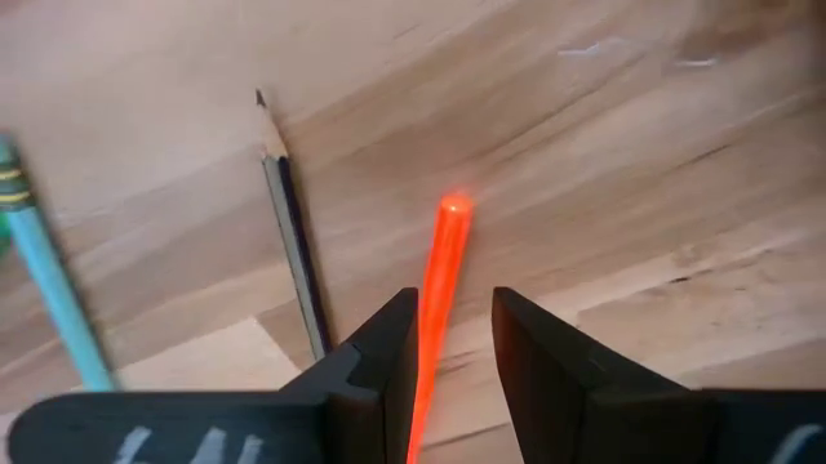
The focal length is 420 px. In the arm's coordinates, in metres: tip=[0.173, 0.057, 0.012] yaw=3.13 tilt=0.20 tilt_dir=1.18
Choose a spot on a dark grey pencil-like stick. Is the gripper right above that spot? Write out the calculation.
Dark grey pencil-like stick: pixel (296, 245)
Where the gripper would land: (461, 258)
Gap right in the picture ≈ -0.050 m
Gap up in the picture ≈ 0.003 m
Picture right, in the arm's axes = (cos(yaw), sin(yaw)) = (cos(3.13), sin(3.13)) = (-1.000, 0.012)
Picture up, in the arm's axes = (-sin(yaw), cos(yaw)) = (-0.012, -1.000)
Move = gap right * picture right + gap up * picture up = -0.050 * (-1.000, 0.012) + 0.003 * (-0.012, -1.000) = (0.050, -0.004) m
New position = tip + move = (0.173, 0.057) + (0.050, -0.004) = (0.223, 0.053) m
Distance to move = sqrt(0.050^2 + (-0.004)^2) = 0.050 m
Lined up (within 0.02 m)? 0.050 >= 0.02, so no
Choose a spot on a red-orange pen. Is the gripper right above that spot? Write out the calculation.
Red-orange pen: pixel (436, 321)
Where the gripper would land: (461, 258)
Gap right in the picture ≈ -0.007 m
Gap up in the picture ≈ -0.024 m
Picture right, in the arm's axes = (cos(yaw), sin(yaw)) = (cos(3.13), sin(3.13)) = (-1.000, 0.012)
Picture up, in the arm's axes = (-sin(yaw), cos(yaw)) = (-0.012, -1.000)
Move = gap right * picture right + gap up * picture up = -0.007 * (-1.000, 0.012) + (-0.024) * (-0.012, -1.000) = (0.007, 0.024) m
New position = tip + move = (0.173, 0.057) + (0.007, 0.024) = (0.180, 0.081) m
Distance to move = sqrt(0.007^2 + 0.024^2) = 0.025 m
Lined up (within 0.02 m)? 0.025 >= 0.02, so no
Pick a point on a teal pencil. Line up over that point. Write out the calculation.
Teal pencil: pixel (47, 270)
Where the gripper would land: (461, 258)
Gap right in the picture ≈ -0.133 m
Gap up in the picture ≈ -0.008 m
Picture right, in the arm's axes = (cos(yaw), sin(yaw)) = (cos(3.13), sin(3.13)) = (-1.000, 0.012)
Picture up, in the arm's axes = (-sin(yaw), cos(yaw)) = (-0.012, -1.000)
Move = gap right * picture right + gap up * picture up = -0.133 * (-1.000, 0.012) + (-0.008) * (-0.012, -1.000) = (0.133, 0.006) m
New position = tip + move = (0.173, 0.057) + (0.133, 0.006) = (0.306, 0.063) m
Distance to move = sqrt(0.133^2 + 0.006^2) = 0.133 m
Lined up before the move (within 0.02 m)? 0.133 >= 0.02, so no
